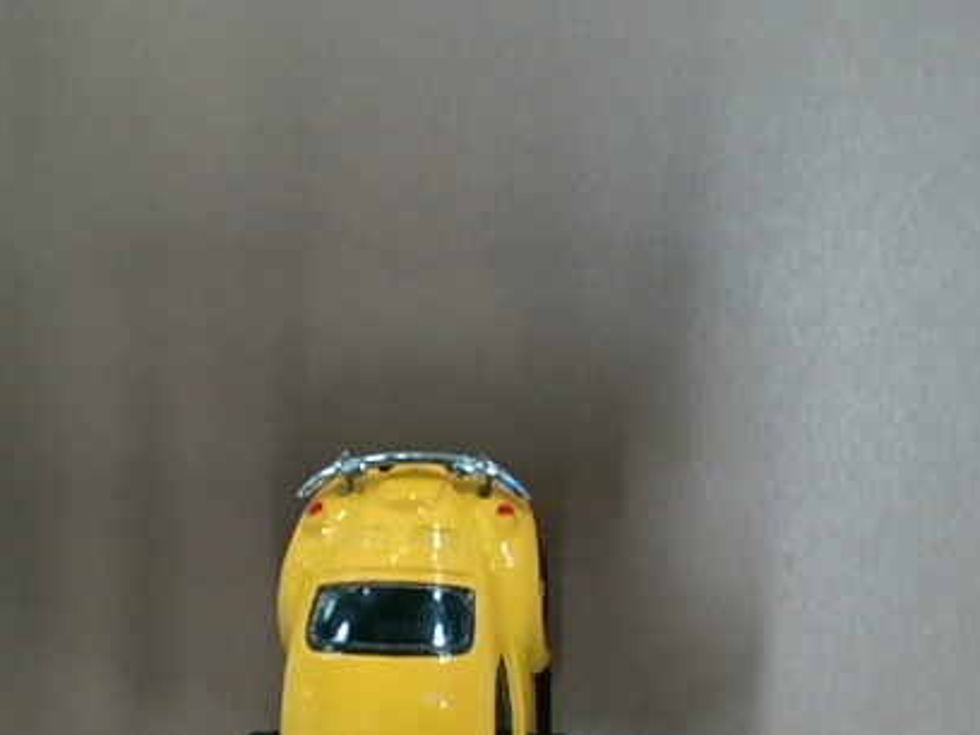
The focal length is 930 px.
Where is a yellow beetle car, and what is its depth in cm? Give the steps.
Position in the image: (411, 577)
Opposite edges: (282, 725), (536, 725)
Span in the image = 536 − 282 = 254 px
Physical span ≈ 4.1 cm
Distance from the camera = focal length × physical span / span in the image = 930 × 4.1 / 254 = 15.0 cm
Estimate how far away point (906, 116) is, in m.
0.154
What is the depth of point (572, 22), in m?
0.159
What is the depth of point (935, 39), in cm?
15.2
